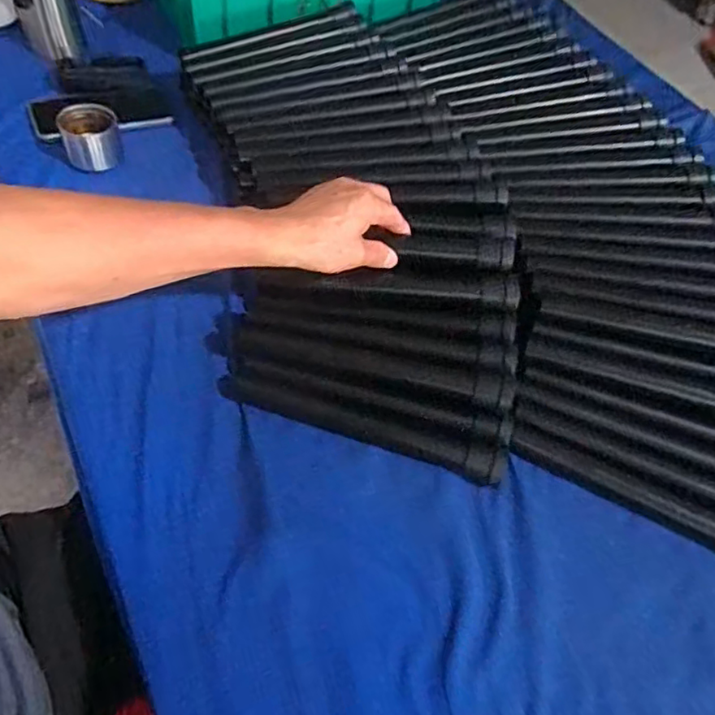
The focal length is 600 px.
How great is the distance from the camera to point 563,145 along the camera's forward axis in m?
0.718

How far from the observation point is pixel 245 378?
545 millimetres

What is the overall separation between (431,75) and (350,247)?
1.226 ft

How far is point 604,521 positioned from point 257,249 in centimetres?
36.7

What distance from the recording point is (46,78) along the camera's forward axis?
0.785m

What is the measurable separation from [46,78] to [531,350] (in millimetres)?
694

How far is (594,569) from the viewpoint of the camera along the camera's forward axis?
476 millimetres

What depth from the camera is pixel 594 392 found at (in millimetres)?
563

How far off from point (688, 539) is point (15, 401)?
4.147 feet

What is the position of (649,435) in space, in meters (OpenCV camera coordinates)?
(0.267, 0.072, 0.543)

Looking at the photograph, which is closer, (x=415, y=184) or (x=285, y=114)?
(x=415, y=184)

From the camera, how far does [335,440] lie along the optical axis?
52.6 centimetres

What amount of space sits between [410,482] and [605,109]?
54.6 centimetres

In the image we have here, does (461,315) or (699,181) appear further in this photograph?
(699,181)

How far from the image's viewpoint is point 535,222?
647 millimetres

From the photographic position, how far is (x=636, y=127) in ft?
2.396

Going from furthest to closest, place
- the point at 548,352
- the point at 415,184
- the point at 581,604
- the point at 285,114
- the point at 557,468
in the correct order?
the point at 285,114
the point at 415,184
the point at 548,352
the point at 557,468
the point at 581,604

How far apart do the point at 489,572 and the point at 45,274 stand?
1.274 ft

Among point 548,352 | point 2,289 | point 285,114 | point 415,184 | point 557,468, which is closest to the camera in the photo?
point 2,289

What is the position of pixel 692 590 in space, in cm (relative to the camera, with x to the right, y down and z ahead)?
(27.0, 18.8, 47.2)

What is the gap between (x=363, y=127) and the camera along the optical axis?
69.5 centimetres

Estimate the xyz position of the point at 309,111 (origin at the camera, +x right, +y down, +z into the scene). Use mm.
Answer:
(-56, -283, 712)
